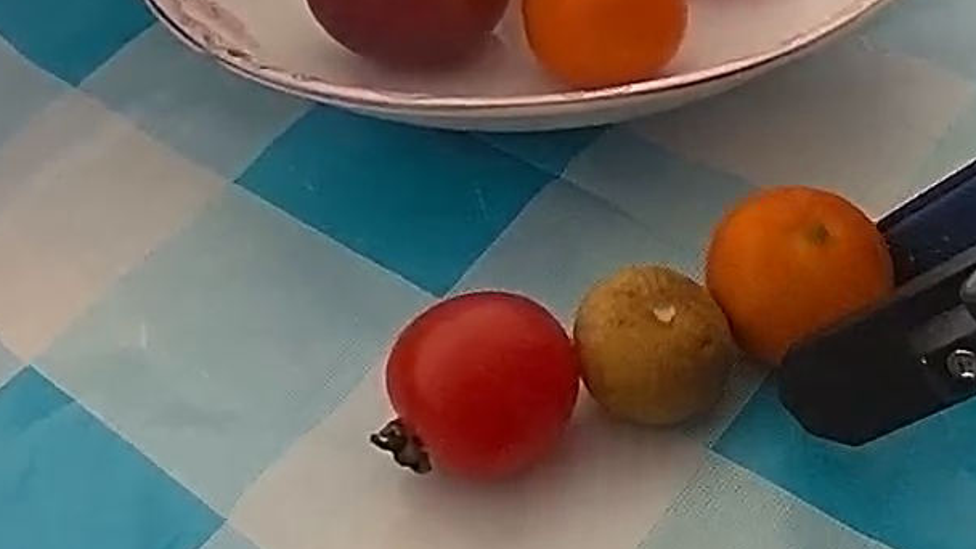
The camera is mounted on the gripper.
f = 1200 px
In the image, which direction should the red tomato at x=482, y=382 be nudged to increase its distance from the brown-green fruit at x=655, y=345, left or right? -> left
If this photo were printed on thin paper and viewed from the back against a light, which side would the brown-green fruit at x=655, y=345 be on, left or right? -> left
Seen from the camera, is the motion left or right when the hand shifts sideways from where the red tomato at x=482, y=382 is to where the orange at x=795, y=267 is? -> right
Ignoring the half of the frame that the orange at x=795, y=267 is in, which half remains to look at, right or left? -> left
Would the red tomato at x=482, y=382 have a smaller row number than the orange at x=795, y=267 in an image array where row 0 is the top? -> no
